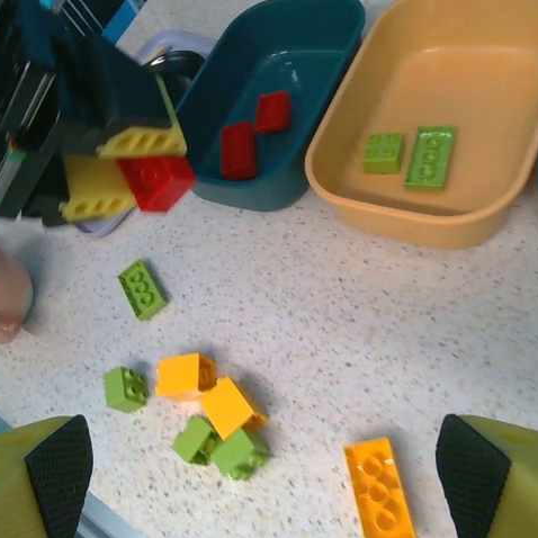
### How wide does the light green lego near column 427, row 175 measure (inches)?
1.2 in.

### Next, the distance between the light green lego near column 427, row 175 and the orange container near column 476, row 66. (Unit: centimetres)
13.6 cm.

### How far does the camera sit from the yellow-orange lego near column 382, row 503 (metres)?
0.276 m.

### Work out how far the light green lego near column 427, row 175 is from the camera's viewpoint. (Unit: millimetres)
376 mm.

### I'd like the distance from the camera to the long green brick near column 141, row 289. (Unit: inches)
17.7 in.

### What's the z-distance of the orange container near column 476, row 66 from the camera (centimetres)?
41.6 cm.

